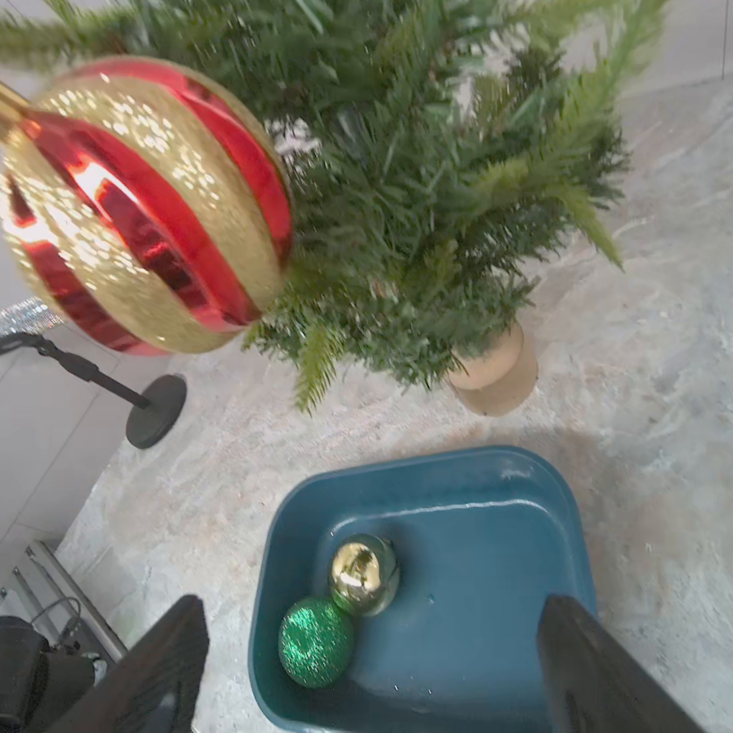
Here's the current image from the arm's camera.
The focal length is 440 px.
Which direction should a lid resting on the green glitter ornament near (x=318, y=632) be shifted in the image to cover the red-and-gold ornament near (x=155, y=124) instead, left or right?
Left.
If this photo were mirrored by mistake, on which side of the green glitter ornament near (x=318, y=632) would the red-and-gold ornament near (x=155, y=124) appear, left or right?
Right.
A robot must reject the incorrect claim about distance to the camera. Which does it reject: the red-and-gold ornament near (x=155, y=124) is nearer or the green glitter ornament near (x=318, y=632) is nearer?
The green glitter ornament is nearer.
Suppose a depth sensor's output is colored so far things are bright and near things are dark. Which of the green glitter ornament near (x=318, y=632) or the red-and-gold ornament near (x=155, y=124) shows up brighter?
The green glitter ornament.
